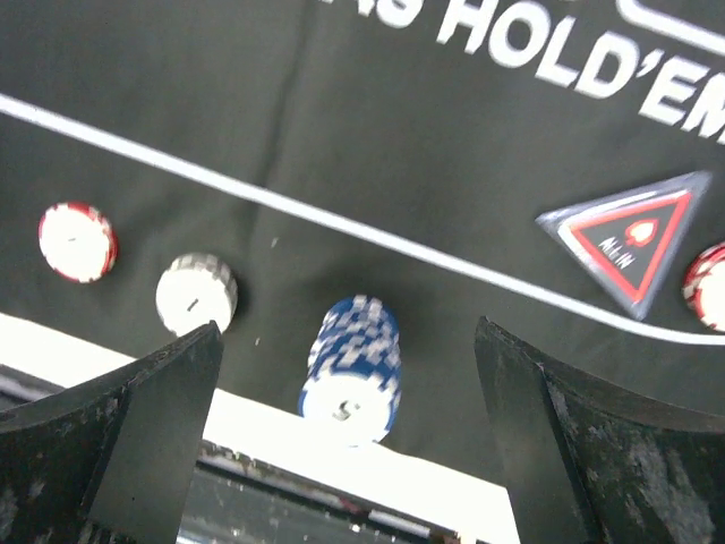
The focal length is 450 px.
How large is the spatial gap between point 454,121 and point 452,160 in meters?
0.017

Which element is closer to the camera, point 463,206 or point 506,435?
point 506,435

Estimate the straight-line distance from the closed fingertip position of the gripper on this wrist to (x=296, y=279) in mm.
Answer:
94

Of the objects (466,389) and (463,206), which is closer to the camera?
(463,206)

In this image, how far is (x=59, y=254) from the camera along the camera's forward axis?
0.238m

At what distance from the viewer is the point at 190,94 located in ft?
0.690

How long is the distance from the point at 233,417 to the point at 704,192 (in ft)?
0.906

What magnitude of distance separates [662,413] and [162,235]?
0.757 ft

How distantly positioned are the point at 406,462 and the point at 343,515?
0.214 ft

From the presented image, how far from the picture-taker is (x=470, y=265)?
225mm

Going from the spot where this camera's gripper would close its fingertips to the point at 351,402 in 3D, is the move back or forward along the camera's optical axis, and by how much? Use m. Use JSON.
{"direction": "forward", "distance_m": 0.031}

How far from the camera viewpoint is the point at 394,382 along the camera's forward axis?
0.186 metres

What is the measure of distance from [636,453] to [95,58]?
257mm

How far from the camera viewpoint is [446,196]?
21.5 centimetres

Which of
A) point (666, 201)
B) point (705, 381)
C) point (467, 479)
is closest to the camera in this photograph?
point (666, 201)

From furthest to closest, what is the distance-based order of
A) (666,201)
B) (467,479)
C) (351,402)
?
(467,479), (666,201), (351,402)

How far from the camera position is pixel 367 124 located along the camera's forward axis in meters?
0.207

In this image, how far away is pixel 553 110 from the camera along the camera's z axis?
0.197m

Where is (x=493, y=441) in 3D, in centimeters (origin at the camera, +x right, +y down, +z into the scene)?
(7.5, 9.8, 26.0)

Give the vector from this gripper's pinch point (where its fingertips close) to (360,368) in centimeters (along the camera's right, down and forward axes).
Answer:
(0.4, 1.8, 2.9)

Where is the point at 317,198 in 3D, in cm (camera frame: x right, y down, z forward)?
(-2.4, -3.7, 22.1)

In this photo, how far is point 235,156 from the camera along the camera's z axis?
8.59 inches

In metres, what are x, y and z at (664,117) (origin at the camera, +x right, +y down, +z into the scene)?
(0.131, -0.069, 0.193)

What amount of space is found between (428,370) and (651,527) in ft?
0.606

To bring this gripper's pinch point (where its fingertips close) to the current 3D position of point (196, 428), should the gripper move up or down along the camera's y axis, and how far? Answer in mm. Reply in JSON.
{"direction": "down", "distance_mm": 25}

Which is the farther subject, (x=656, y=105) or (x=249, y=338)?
(x=249, y=338)

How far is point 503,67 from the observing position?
193mm
